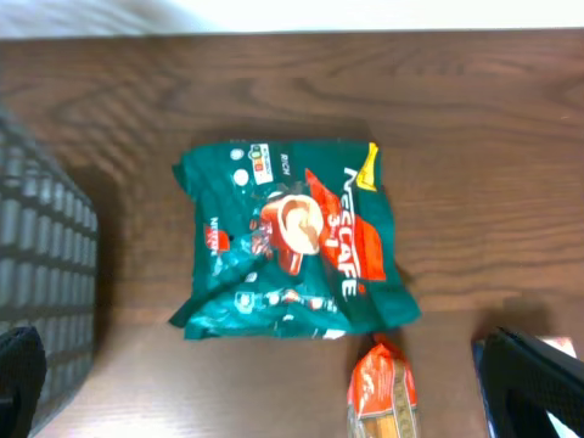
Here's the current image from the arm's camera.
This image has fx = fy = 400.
Tell me how far into the scene the green coffee packet at [293, 243] sits, measured from the camera.
(1) 695 mm
(2) 354 mm
(2) 354 mm
Quick check: how far is pixel [332, 231] from pixel [537, 192]?
(1) 272 mm
(2) 129 mm
(1) 272 mm
what is distance of pixel [332, 231] to the camera
(1) 722 mm
(2) 375 mm
(2) 375 mm
Pixel [63, 380] and pixel [250, 79]: which is further from the camera?
(1) pixel [63, 380]
(2) pixel [250, 79]
(2) pixel [250, 79]
Depth-wise, how much farther is pixel [476, 237] than pixel [341, 241]?
(1) 77 mm
(2) 43 mm
(3) 139 mm
(1) 77 mm
i need the depth for pixel [537, 192]
(1) 478 mm
(2) 1675 mm
(3) 1103 mm
(4) 726 mm
(1) 478 mm
